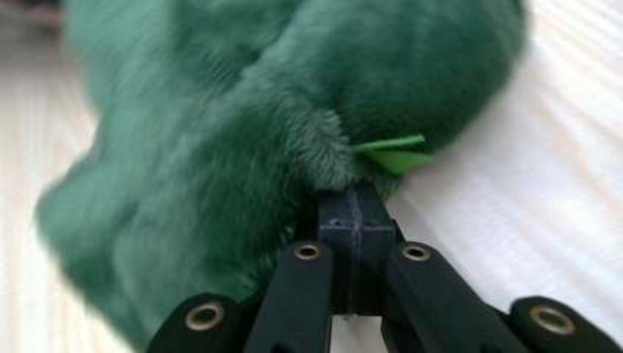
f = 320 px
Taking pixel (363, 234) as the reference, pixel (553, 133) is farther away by 41 mm.
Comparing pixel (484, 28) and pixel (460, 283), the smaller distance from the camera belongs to pixel (460, 283).
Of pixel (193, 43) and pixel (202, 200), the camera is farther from pixel (193, 43).
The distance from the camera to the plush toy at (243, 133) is 77 mm.
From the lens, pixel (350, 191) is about 88 mm away.
